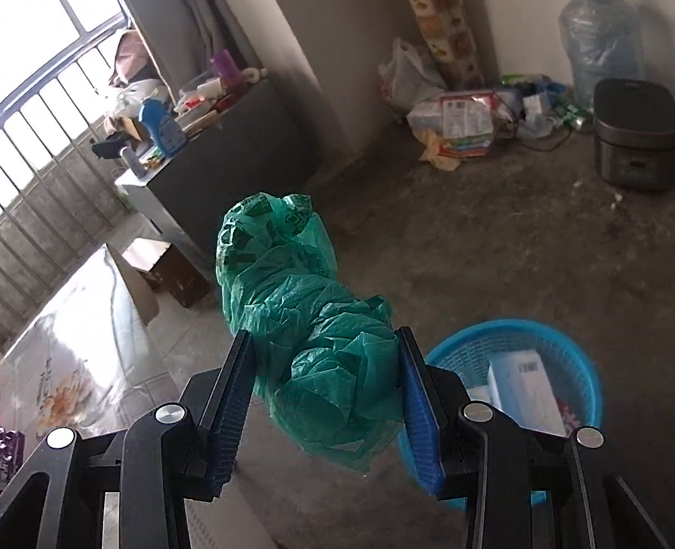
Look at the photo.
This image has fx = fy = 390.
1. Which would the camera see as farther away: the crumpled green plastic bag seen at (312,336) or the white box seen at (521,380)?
The white box, it's more distant.
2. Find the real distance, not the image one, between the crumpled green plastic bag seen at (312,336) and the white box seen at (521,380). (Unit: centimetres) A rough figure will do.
About 40 centimetres.
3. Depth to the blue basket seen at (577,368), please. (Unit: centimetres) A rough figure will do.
About 40 centimetres from the camera.
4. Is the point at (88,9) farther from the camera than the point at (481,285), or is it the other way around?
That's the point at (88,9).
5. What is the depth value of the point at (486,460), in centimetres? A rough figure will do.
6 centimetres from the camera.
